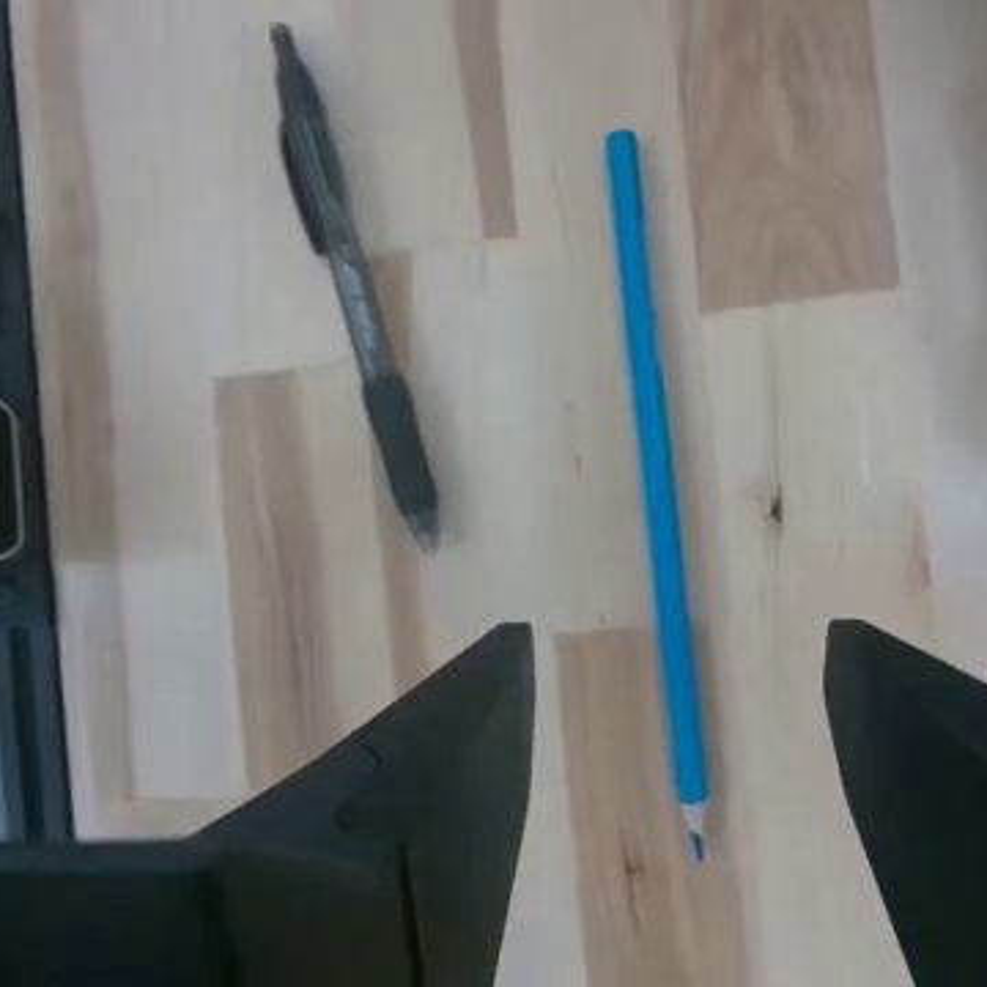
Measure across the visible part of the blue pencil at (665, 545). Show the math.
Physical span ≈ 17.7 cm
Edges: (621, 132), (699, 862)
Span in the image = √((699 − 621)² + (862 − 132)²) = 734 px
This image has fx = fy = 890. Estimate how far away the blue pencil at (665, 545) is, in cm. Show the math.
Distance = focal length × physical span / span in the image = 890 × 17.7 / 734 = 21.5 cm
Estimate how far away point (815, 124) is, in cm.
21.1
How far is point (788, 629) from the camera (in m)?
0.210
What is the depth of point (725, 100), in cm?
21.5
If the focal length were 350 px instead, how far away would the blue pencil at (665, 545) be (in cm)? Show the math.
Distance = focal length × physical span / span in the image = 350 × 17.7 / 734 = 8.4 cm
